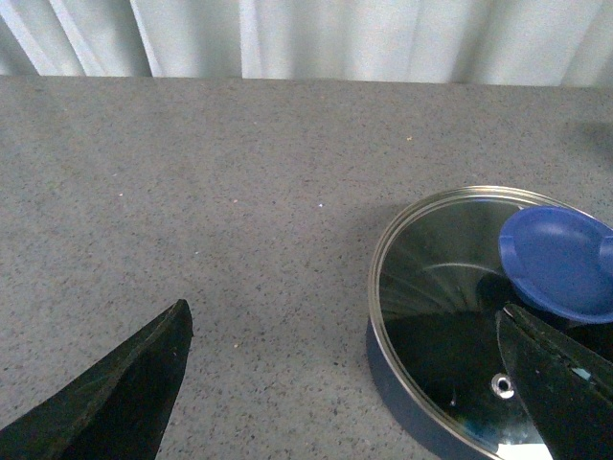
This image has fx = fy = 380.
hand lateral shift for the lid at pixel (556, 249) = right: 4.4 in
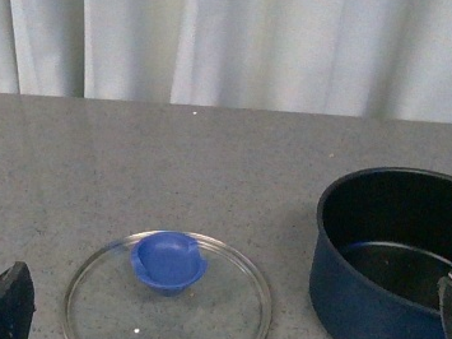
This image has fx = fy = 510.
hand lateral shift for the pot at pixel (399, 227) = right: 7.5 in
